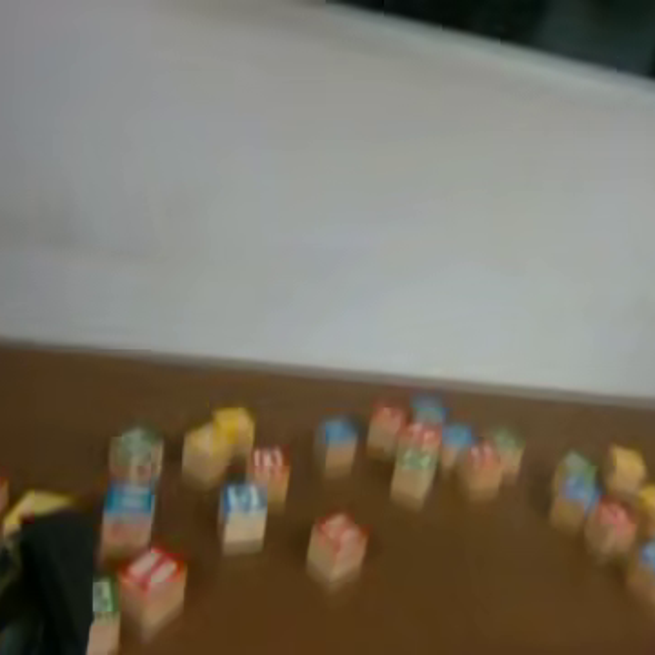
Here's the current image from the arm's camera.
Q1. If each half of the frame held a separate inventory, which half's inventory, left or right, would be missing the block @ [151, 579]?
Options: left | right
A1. right

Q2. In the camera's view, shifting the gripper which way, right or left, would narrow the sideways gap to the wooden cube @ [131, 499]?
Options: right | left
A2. left

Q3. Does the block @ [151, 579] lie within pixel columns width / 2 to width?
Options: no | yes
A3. no

